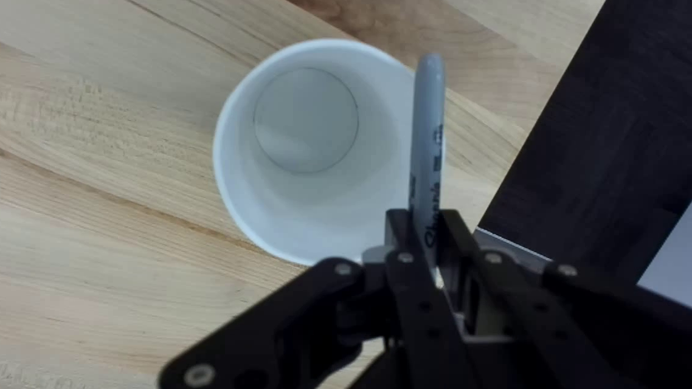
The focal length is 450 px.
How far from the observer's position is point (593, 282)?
115 millimetres

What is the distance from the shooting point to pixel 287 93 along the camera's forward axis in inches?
10.08

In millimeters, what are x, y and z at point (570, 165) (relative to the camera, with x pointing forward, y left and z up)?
(1333, -669, 86)

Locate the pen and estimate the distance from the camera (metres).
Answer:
(427,137), 0.156 metres

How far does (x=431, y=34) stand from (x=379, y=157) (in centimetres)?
9.0

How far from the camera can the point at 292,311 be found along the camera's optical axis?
102 millimetres

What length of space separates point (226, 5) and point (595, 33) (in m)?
1.281

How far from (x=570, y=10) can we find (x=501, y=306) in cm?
25.4

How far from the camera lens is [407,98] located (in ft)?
0.604

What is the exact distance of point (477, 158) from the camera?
0.989 feet

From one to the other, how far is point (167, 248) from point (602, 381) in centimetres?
25.4

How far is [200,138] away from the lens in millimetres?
261

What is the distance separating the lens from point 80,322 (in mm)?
280

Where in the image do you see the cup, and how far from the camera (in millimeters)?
(317, 206), 236 millimeters

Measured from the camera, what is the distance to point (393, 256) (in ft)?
0.426

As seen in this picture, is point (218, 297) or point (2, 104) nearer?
point (2, 104)

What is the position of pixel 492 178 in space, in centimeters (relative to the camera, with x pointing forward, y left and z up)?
(30.8, -10.1, 1.1)

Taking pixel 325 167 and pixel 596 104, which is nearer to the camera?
pixel 325 167
